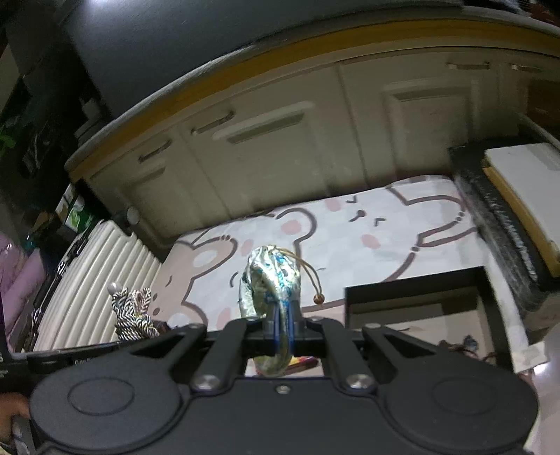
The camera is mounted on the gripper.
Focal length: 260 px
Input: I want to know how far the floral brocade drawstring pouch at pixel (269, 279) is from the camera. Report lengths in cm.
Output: 12.6cm
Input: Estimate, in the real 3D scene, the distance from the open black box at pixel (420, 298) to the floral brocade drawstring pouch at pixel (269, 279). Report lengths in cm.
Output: 29.1cm
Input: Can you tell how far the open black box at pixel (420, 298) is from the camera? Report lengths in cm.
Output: 33.0cm
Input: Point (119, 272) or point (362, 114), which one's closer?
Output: point (362, 114)
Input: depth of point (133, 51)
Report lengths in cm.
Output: 33.5cm
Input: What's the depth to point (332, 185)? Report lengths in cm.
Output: 57.9cm
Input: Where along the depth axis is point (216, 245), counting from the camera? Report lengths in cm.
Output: 61.2cm
